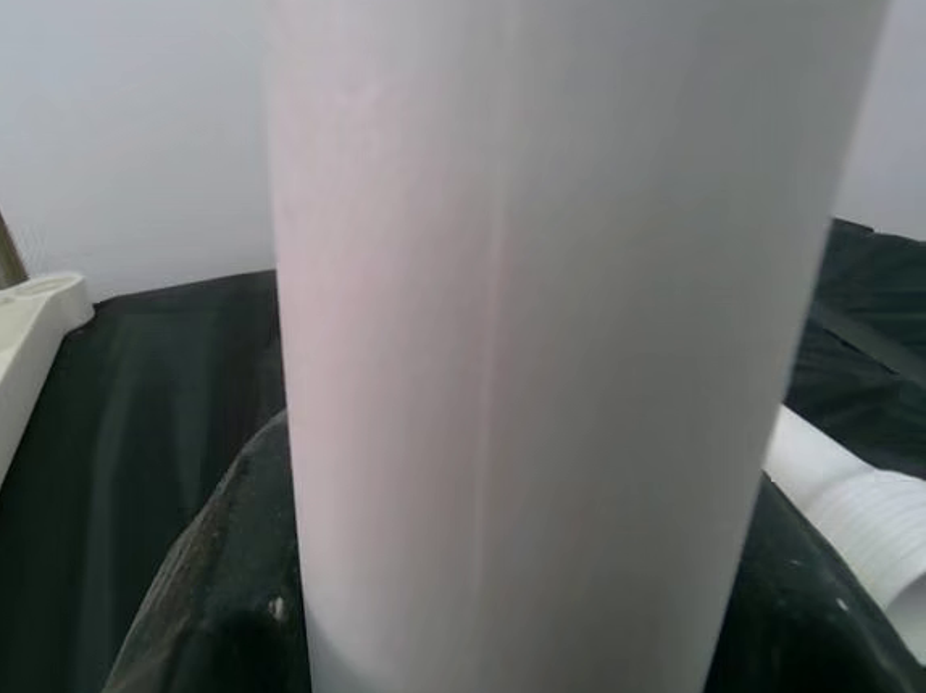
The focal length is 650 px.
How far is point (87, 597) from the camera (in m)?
0.224
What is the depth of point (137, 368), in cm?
39.8
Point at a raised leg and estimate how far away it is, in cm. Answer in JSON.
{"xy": [571, 323], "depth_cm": 5.0}
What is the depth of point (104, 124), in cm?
55.8
